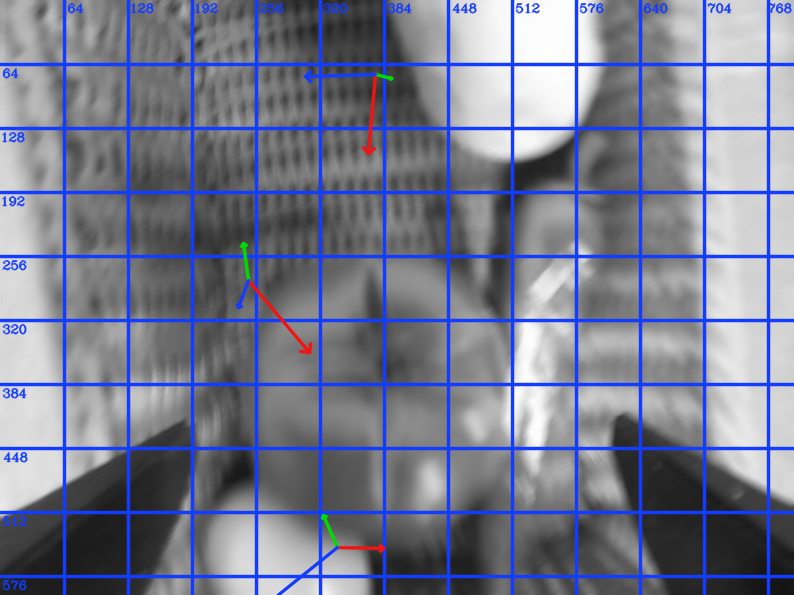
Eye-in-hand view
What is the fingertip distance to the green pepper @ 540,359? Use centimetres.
8.4 cm
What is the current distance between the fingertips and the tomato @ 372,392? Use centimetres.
2.3 cm
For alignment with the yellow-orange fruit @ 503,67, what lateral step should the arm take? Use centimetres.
2.8 cm right
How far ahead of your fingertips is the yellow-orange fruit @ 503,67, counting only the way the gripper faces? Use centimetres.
7.5 cm
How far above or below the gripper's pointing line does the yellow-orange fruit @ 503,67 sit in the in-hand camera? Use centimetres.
7.6 cm up
